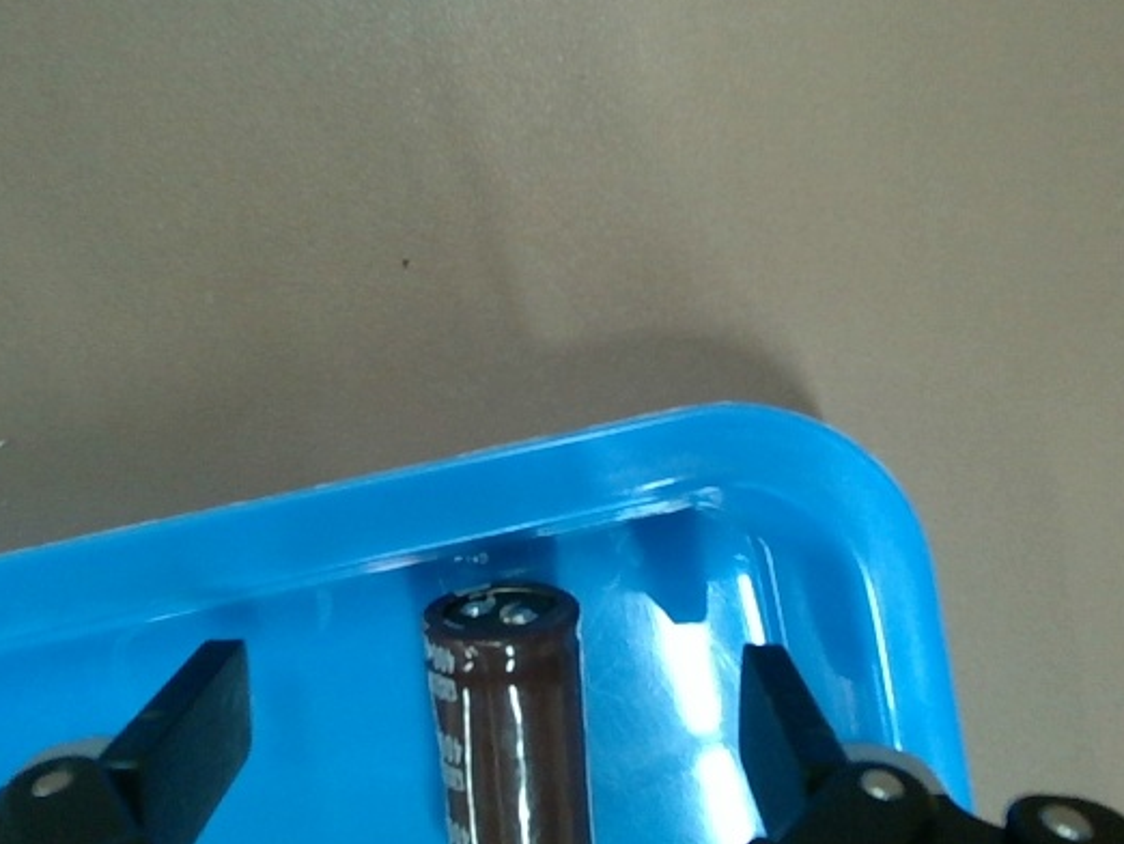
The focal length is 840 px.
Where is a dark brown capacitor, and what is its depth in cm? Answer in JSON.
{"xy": [509, 743], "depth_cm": 14.6}
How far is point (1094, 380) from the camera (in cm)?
17.3
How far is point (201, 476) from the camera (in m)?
0.17
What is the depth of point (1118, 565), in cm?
17.7
